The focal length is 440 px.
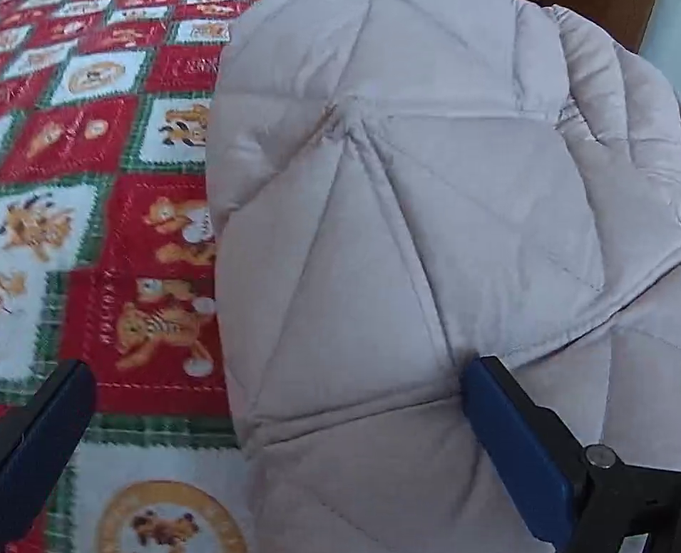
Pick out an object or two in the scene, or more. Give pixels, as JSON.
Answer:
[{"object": "pale grey quilted padded coat", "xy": [453, 207]}]

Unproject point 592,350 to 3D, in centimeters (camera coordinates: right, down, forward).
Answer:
(8.4, 2.6, 12.7)

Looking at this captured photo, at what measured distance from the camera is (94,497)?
122mm

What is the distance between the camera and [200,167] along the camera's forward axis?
243mm

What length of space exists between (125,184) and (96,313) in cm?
9.1

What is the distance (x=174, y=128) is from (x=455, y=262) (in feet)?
0.729

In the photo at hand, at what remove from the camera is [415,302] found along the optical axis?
114 mm

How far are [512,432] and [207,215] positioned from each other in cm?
18.4

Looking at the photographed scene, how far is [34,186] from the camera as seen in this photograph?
213 millimetres

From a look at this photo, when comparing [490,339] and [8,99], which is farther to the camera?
[8,99]

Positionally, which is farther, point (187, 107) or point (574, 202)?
point (187, 107)

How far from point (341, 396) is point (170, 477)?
0.076m

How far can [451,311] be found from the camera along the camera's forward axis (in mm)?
116

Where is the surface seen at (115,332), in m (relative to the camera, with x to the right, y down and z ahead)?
(-0.094, 0.026, 0.166)

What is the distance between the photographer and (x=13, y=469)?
5.7 centimetres

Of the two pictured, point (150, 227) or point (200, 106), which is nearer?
point (150, 227)

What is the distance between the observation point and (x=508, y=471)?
0.279 feet

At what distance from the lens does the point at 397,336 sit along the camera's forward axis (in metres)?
0.112
